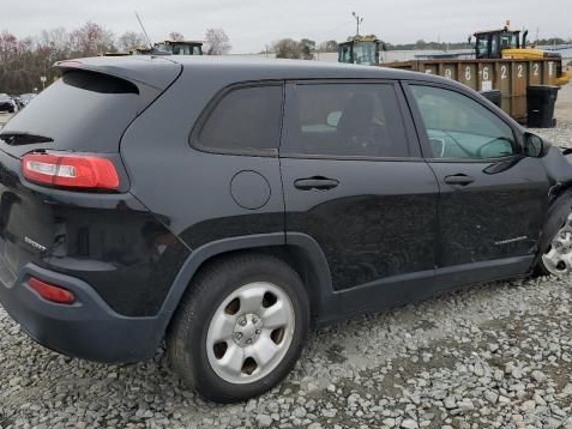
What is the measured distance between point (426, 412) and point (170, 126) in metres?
1.88

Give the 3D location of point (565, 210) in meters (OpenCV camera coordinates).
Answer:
(2.08, -0.03, 4.23)

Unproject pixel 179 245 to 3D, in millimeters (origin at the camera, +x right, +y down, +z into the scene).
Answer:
(-480, 137, 2594)

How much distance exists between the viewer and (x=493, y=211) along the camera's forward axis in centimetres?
373

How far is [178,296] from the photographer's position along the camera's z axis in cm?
265

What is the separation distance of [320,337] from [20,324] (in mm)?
1757

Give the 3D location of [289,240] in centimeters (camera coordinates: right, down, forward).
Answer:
(2, 13, 287)

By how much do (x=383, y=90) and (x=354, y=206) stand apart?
2.63 feet

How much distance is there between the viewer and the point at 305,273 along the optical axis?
3047 mm

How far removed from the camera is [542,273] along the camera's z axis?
4.42 meters

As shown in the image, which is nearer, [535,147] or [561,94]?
[535,147]

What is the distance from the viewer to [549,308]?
397 centimetres

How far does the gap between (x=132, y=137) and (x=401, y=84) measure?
1712mm

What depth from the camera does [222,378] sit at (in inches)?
112

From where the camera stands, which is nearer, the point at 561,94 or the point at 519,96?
the point at 519,96

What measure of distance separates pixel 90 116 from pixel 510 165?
2715mm

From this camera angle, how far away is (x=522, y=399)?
2947 mm

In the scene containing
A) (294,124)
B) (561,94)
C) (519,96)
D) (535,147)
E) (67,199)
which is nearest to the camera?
(67,199)

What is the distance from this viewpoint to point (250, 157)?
280cm

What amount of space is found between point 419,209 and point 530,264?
1319 mm

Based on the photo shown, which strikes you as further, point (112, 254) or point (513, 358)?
point (513, 358)

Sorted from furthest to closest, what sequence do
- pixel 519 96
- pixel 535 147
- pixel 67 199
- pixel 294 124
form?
pixel 519 96, pixel 535 147, pixel 294 124, pixel 67 199

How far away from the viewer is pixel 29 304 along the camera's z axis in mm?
2655
